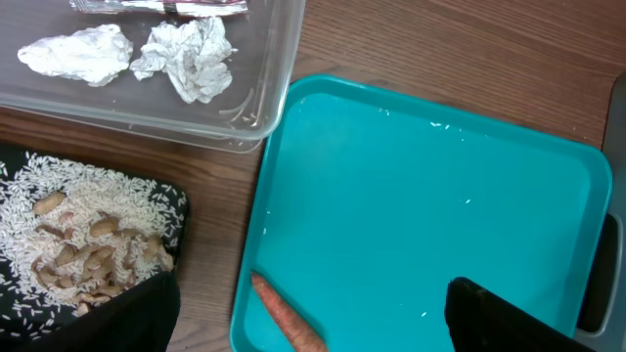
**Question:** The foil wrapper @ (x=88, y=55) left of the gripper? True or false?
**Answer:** True

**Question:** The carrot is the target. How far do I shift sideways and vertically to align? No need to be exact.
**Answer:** 10mm to the left, 205mm down

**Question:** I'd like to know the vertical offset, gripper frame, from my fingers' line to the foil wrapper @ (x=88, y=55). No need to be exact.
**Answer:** 50mm up

